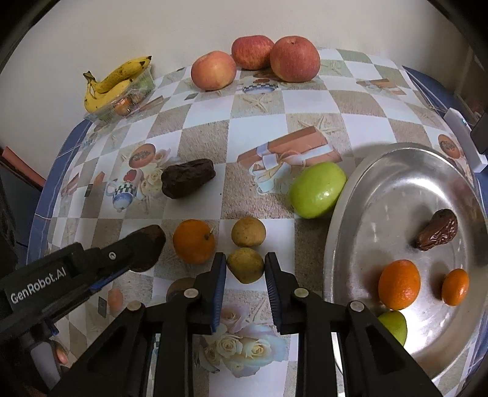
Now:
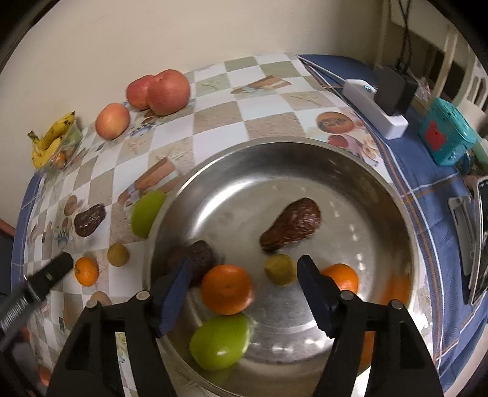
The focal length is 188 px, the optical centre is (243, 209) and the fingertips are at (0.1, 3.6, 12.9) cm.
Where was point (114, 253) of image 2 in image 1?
[255, 228]
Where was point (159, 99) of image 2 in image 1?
[292, 62]
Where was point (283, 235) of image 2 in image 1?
[439, 237]
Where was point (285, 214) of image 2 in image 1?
[440, 220]
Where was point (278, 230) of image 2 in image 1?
[437, 232]
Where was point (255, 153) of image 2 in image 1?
[415, 156]
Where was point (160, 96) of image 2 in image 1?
[295, 60]
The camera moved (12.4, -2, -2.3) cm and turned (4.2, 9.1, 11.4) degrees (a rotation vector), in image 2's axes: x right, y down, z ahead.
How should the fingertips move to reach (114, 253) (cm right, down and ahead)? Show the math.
Match in image 1: (255, 228)
Lens distortion: too large to triangulate
Depth by eye ≈ 16.0 cm
Right of the camera ≈ -13.6 cm
Down from the camera ≈ 4.6 cm
Offset = (right, down, depth) - fingertips = (-13.6, 4.6, 16.0) - (0.1, 3.6, 12.9) = (-13.7, 1.0, 3.1) cm
Between the fingers? no
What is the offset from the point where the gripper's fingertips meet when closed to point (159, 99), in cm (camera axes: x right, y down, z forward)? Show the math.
Match in image 1: (292, 62)
Lens distortion: too large to triangulate
Depth by eye ≈ 23.0 cm
Right of the camera ≈ -12.8 cm
Down from the camera ≈ -16.9 cm
Offset = (right, down, depth) - fingertips = (-12.8, -16.9, 23.0) - (0.1, 3.6, 12.9) = (-12.9, -20.5, 10.1) cm
Between the fingers? no
